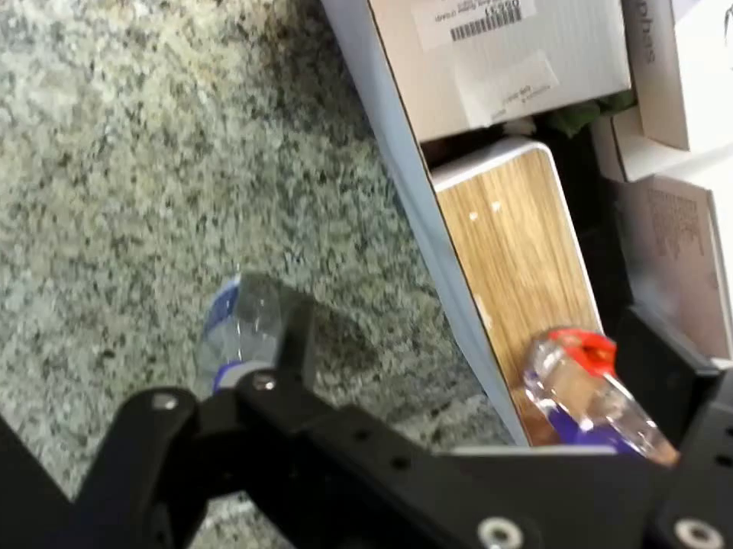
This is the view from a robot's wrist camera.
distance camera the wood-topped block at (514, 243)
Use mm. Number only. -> 393
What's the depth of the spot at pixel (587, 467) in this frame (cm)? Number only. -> 9.3
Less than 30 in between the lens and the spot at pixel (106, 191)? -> yep
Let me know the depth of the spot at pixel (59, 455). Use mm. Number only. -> 593
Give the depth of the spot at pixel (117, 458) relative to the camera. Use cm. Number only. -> 9.2
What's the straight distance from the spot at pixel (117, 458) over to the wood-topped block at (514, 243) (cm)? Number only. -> 33.8
